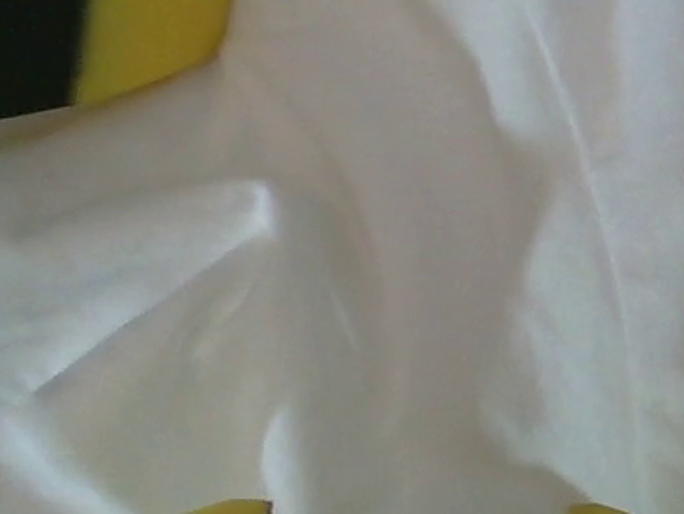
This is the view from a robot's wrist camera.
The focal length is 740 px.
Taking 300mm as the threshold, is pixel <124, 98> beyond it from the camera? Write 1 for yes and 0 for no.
0
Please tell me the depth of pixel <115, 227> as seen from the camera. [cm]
18cm
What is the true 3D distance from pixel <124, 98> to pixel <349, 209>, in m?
0.07m
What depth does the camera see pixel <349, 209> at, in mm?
149mm
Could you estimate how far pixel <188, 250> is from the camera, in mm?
167mm
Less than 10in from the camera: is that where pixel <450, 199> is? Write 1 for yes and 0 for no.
1
